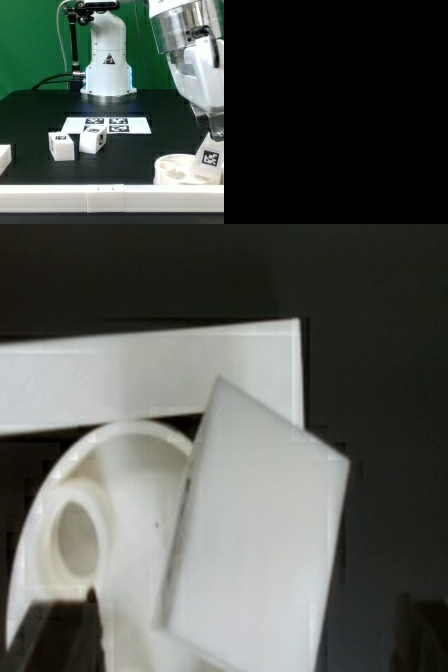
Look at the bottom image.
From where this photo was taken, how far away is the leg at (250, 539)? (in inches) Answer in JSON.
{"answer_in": 3.2}
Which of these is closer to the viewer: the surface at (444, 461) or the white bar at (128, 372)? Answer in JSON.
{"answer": "white bar at (128, 372)"}
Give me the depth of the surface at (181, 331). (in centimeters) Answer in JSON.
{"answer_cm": 14.7}
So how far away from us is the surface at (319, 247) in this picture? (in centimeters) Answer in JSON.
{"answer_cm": 18.0}
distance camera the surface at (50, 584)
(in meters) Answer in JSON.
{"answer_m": 0.152}
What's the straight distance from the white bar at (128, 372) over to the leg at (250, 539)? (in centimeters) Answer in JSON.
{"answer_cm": 8.5}
